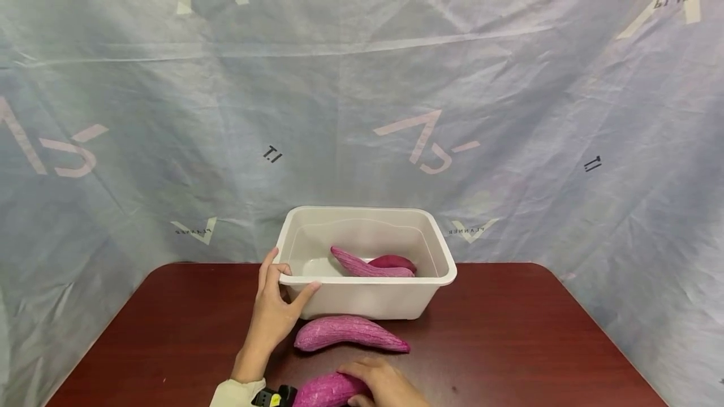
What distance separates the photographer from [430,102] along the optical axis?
427 mm

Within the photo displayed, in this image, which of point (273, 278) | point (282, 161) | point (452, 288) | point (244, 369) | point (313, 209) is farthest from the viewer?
point (452, 288)

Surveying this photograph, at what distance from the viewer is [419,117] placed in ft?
1.47

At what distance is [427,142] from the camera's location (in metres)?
0.48

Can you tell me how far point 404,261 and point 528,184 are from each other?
0.33 metres

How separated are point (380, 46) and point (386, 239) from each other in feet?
1.48

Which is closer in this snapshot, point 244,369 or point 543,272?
point 244,369

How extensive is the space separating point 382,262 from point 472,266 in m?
0.27

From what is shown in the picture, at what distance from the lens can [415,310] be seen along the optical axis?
0.54 meters

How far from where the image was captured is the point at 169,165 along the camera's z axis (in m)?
0.48

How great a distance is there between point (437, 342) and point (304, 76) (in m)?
0.57

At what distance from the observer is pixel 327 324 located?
49.0cm

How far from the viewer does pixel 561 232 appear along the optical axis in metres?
0.64

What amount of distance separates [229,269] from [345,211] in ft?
1.10

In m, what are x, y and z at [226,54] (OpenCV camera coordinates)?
(-0.193, -0.238, 0.385)

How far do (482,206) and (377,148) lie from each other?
29.6 cm

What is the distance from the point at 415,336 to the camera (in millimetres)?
531

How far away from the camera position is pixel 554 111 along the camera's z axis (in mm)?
470

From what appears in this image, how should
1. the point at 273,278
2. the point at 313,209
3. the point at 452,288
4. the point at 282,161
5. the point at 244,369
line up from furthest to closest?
the point at 452,288 > the point at 313,209 > the point at 282,161 > the point at 273,278 > the point at 244,369

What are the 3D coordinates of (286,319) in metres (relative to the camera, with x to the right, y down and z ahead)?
(-0.108, 0.188, 0.389)

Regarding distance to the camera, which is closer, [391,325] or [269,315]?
[269,315]

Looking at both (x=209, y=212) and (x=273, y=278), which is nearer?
(x=273, y=278)

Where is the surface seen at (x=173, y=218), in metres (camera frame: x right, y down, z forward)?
(-0.392, 0.035, 0.560)
